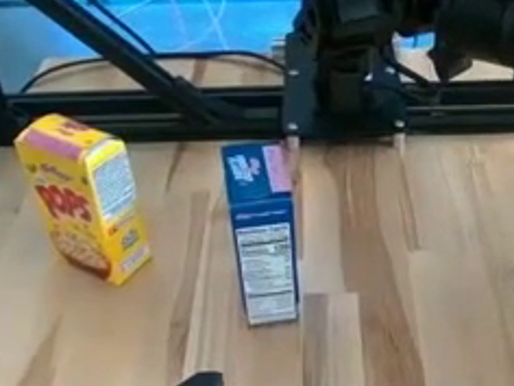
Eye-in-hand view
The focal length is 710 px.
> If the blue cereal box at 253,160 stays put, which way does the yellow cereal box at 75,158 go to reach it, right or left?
right
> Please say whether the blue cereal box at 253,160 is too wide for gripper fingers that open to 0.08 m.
no
